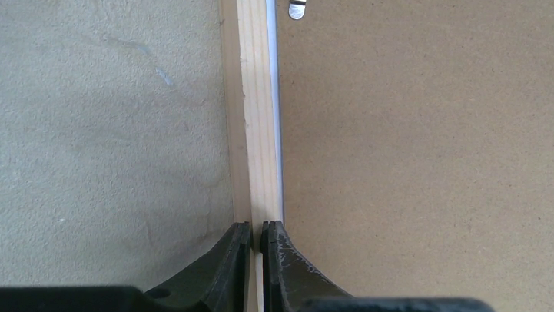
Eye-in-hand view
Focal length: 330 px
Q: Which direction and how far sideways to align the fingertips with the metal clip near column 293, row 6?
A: Roughly 18 millimeters right for the metal clip near column 293, row 6.
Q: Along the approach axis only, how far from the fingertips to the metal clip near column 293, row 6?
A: About 102 millimeters along the axis.
